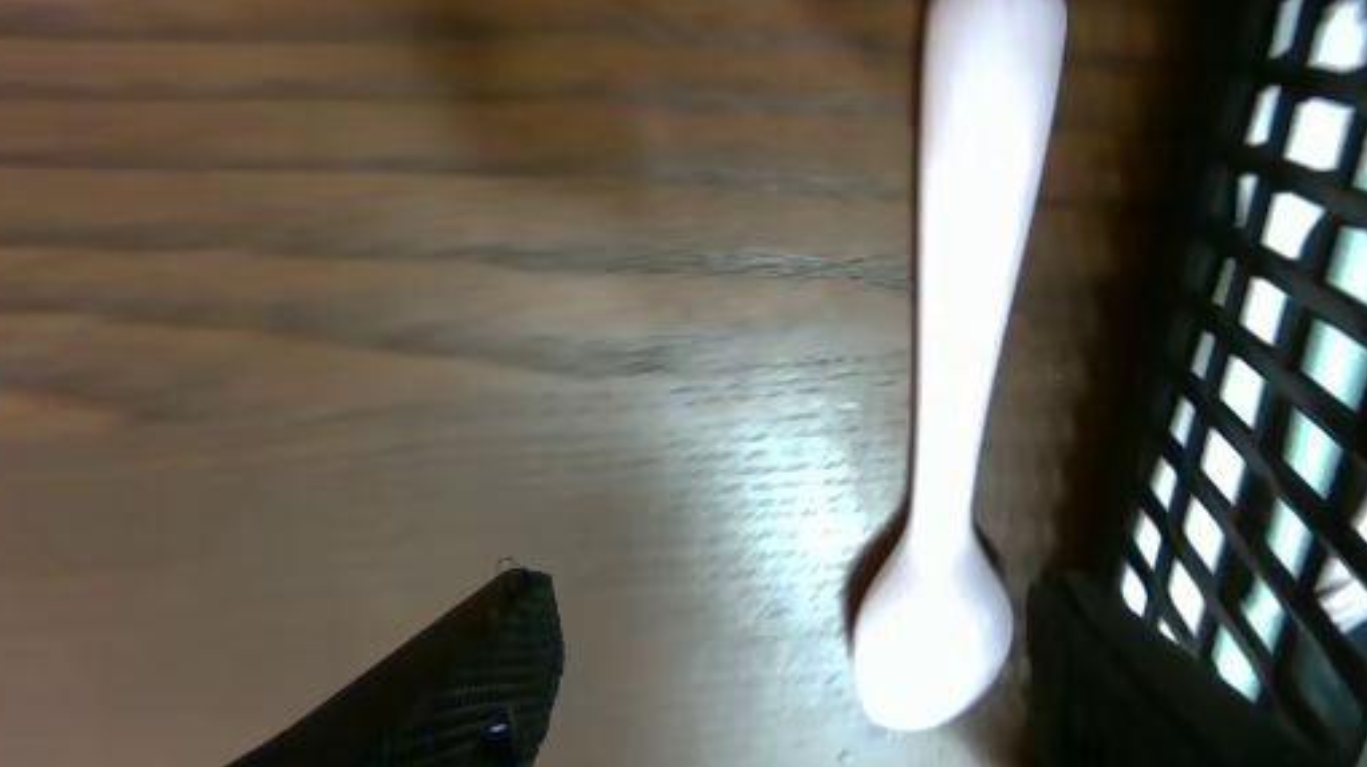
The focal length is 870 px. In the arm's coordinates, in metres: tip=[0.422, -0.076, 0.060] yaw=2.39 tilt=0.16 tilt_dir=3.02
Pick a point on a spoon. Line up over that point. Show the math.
Spoon: pixel (934, 620)
Spot straight below the gripper: (732, 372)
Error right in the picture ≈ 0.039 m
Error up in the picture ≈ -0.055 m
Picture right, in the arm's axes = (cos(yaw), sin(yaw)) = (cos(2.39), sin(2.39)) = (-0.731, 0.683)
Picture up, in the arm's axes = (-sin(yaw), cos(yaw)) = (-0.683, -0.731)
Move = error right * picture right + error up * picture up = 0.039 * (-0.731, 0.683) + (-0.055) * (-0.683, -0.731) = (0.009, 0.067) m
New position = tip + move = (0.422, -0.076) + (0.009, 0.067) = (0.431, -0.009) m
Length of the move = sqrt(0.009^2 + 0.067^2) = 0.068 m
Lined up already (within 0.02 m)? 0.068 >= 0.02, so no
